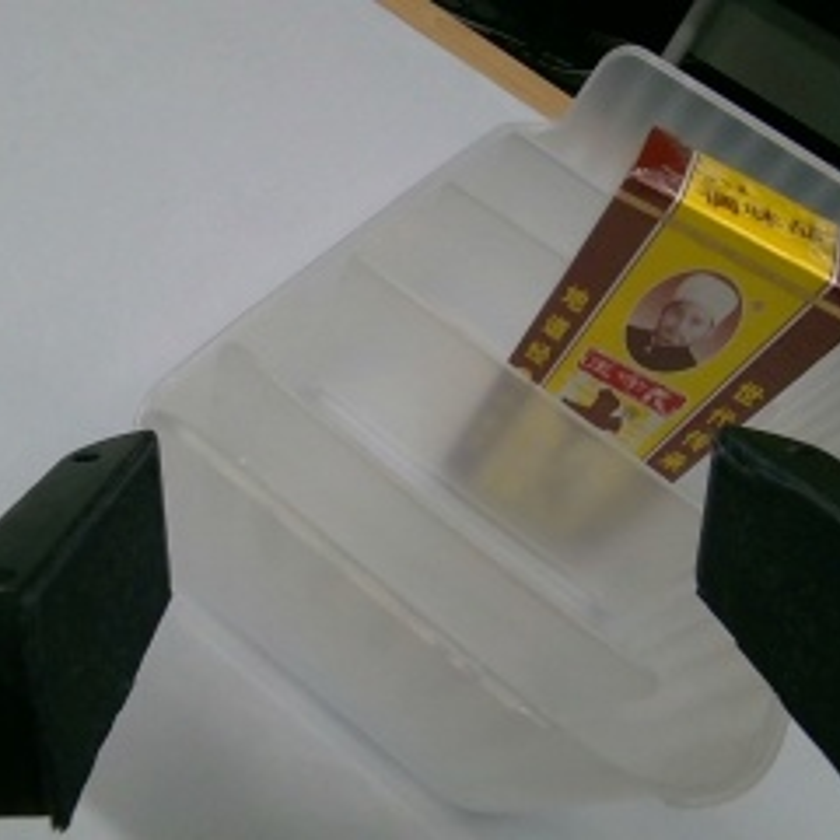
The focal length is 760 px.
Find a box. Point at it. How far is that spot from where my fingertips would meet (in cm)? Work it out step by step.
Where the fingertips would meet: pixel (430, 464), depth: about 11.2 cm
Box: pixel (719, 288), depth: about 17.0 cm
Forward = object depth - fingertip depth = 17.0 - 11.2 = 5.8 cm
Right of the fingertips: about 7.0 cm
Down from the fingertips: about -3.6 cm
Straight-line distance = sqrt(forward^2 + right^2 + down^2) = sqrt(5.8^2 + 7.0^2 + (-3.6)^2) = 9.8 cm
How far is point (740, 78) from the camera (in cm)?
150.8
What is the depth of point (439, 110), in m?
0.39
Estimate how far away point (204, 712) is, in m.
0.20
